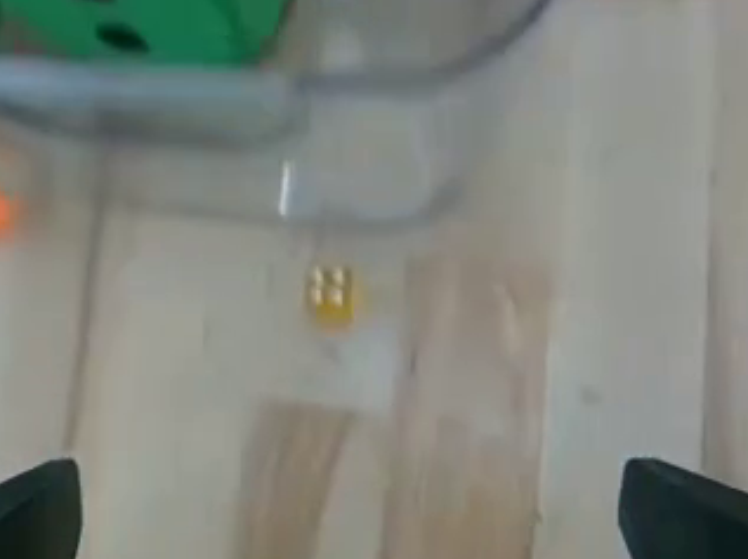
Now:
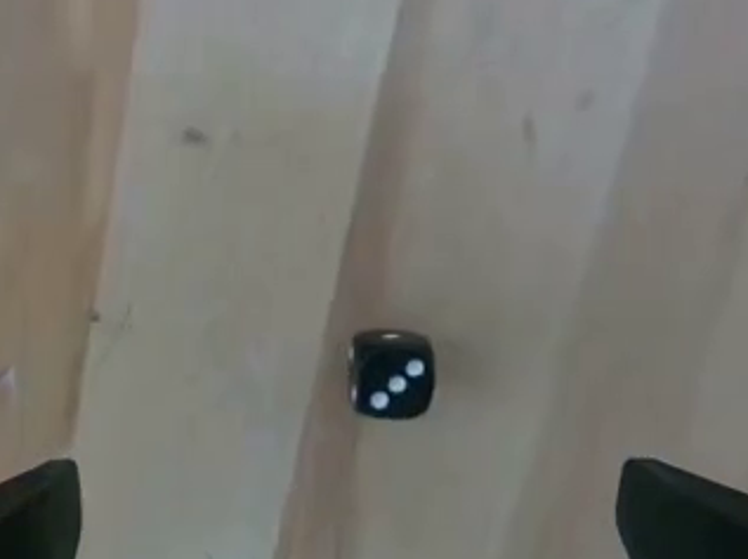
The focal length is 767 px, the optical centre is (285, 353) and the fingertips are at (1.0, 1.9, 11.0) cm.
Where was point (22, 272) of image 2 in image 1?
[487, 492]
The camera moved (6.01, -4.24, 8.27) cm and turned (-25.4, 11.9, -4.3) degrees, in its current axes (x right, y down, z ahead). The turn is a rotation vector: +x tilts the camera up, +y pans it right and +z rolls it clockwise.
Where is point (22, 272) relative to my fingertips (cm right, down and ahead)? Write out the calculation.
In image 1: (487, 492)
Lens distortion: small
Corrected for the turn = (487, 492) rotated by (25.4, -11.9, 4.3) degrees = (325, 155)
Parallax in x = 325 - 22 = 303 px
Pixels from centre = 325 - 285 = 40 px
Depth = (focal length * move right - pixels from centre * move ahead) / parallax = (767 * 6.01 - 40 * 8.27) / 303 = (4609.67 - 330.8) / 303 = 4278.87 / 303 = 14.1 cm
Right of the camera = (x - centre x) * depth / focal length = (22 - 285) * 14.1 / 767 = -4.8 cm
Down from the camera = (y - centre y) * depth / focal length = (272 - 353) * 14.1 / 767 = -1.5 cm
From the fingertips = (right, down, depth) - fingertips = (-4.8, -1.5, 14.1) - (1.0, 1.9, 11.0) = (-5.8, -3.4, 3.1) cm
Between the fingers? no
